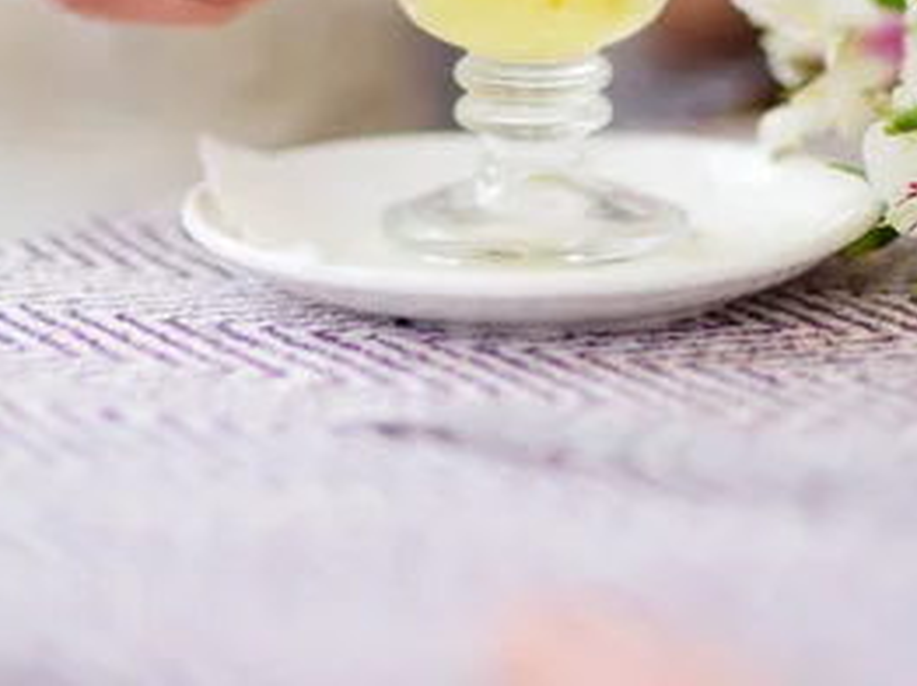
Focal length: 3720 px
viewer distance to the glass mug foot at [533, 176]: 0.84 m
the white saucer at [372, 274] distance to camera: 0.77 m
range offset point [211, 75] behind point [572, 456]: 0.47 m
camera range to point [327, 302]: 0.79 m
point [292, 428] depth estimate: 0.72 m
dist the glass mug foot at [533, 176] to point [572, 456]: 0.14 m
